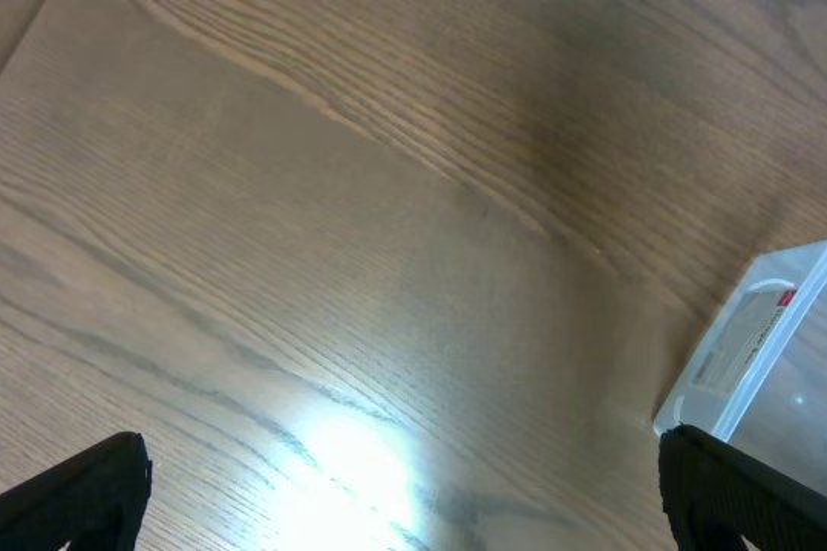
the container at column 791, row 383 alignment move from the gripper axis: right 11.2 in, down 6.6 in
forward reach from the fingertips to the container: 9.1 in
